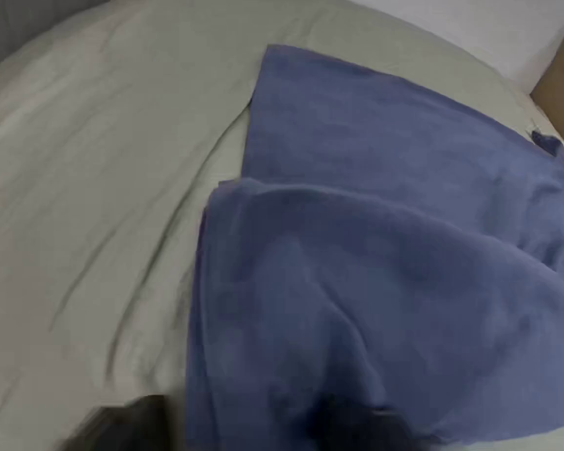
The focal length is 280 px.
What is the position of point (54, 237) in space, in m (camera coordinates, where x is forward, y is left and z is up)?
(0.116, 0.120, 0.000)

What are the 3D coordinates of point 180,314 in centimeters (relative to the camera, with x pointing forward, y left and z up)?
(11.0, 4.3, -3.8)

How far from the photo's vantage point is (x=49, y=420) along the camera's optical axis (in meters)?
0.07

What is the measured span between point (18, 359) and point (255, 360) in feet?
0.39

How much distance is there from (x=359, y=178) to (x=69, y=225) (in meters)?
0.17

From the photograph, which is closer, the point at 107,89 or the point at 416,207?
the point at 416,207

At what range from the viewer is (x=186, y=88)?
0.20m

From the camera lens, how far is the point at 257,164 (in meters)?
0.16

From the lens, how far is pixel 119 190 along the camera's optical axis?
5.42 inches

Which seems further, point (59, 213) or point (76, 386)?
point (59, 213)

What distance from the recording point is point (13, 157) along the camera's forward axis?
0.15 metres

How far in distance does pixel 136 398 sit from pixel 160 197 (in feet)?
0.33

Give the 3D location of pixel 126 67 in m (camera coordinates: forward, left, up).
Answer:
(0.226, 0.144, 0.167)

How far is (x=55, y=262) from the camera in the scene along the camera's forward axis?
109mm

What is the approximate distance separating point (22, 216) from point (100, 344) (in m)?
0.10

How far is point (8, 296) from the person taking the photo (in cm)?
9.4

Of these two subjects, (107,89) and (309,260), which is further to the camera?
(107,89)

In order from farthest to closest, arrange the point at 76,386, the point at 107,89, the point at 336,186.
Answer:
the point at 107,89, the point at 336,186, the point at 76,386

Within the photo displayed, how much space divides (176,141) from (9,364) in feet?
0.52

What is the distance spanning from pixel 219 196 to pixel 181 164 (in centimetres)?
3.3

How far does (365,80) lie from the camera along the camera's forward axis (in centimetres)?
25.7

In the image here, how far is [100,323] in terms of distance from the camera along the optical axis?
3.82 inches

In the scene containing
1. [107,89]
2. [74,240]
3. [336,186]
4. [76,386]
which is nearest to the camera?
[76,386]
